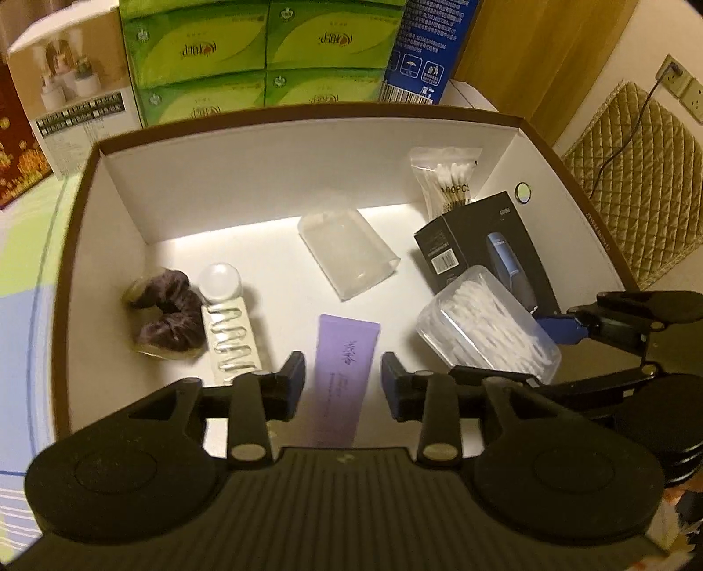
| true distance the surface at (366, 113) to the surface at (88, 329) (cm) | 21.2 |
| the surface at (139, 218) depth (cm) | 21.6 |
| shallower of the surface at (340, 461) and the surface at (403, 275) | surface at (340, 461) |
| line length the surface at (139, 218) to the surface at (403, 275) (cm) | 22.0 |
